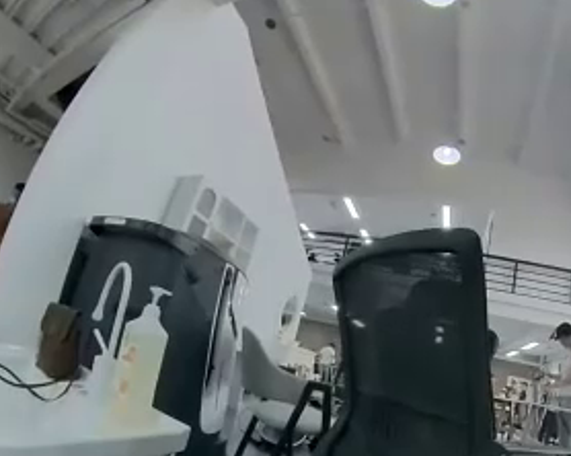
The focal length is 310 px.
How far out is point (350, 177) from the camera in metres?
7.105

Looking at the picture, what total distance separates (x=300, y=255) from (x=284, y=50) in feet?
13.744

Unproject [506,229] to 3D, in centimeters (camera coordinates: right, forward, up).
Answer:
(450.2, 548.6, 21.3)

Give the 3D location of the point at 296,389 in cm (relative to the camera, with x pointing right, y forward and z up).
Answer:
(2.2, 107.3, -60.3)

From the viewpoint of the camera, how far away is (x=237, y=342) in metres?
1.403

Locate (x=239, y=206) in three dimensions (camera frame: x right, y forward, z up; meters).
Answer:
(-0.475, 3.348, 0.225)

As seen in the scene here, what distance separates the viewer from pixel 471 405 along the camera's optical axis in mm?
361

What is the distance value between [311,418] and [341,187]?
6.332 metres

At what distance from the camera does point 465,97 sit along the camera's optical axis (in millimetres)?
5338

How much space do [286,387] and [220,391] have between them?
0.366m

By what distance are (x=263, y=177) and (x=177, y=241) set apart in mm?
2685

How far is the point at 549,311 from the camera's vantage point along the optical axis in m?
4.339

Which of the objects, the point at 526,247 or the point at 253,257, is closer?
the point at 253,257

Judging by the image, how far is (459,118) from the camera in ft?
18.938

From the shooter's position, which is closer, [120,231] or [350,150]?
[120,231]

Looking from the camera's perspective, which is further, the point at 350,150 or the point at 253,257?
the point at 350,150

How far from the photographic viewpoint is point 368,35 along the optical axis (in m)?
5.407

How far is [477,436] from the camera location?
335 millimetres

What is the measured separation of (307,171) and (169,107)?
17.352 feet

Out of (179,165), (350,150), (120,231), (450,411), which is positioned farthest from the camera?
(350,150)

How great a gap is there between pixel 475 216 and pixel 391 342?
21.943 ft

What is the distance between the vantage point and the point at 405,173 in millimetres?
6651

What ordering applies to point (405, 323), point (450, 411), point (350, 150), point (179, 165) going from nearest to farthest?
point (450, 411), point (405, 323), point (179, 165), point (350, 150)
